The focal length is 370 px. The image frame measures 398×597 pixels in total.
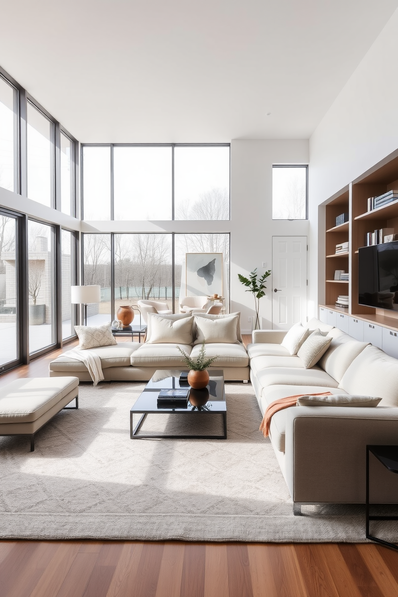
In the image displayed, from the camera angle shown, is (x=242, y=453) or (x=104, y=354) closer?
(x=242, y=453)

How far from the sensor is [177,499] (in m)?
2.15

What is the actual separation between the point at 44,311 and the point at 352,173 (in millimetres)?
5129

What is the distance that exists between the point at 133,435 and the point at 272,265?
5.35m

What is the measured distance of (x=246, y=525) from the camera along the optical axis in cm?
193

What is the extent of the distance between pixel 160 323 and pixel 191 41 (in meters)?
3.40

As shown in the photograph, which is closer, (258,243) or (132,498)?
(132,498)

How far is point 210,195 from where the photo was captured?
7.83m

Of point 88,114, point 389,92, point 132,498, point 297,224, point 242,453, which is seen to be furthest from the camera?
point 297,224

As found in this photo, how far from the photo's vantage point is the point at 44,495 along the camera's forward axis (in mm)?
2199

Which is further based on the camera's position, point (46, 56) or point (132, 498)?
point (46, 56)

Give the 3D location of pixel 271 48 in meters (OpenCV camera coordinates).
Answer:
(0.86, -2.98, 4.40)

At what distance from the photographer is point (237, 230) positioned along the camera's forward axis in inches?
300

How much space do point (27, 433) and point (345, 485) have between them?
219 cm

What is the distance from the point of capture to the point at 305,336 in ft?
13.4

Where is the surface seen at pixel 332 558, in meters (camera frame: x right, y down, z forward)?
(0.62, 1.22, 1.73)

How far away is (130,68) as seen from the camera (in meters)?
4.83

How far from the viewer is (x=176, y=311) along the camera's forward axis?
802 centimetres

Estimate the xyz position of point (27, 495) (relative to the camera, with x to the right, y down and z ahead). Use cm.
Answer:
(-102, 117, 220)

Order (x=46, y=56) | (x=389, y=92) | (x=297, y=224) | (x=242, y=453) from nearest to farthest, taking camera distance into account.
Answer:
1. (x=242, y=453)
2. (x=389, y=92)
3. (x=46, y=56)
4. (x=297, y=224)

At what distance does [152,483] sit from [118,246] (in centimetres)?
622

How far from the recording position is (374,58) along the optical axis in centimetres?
419

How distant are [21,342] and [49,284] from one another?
1338 mm
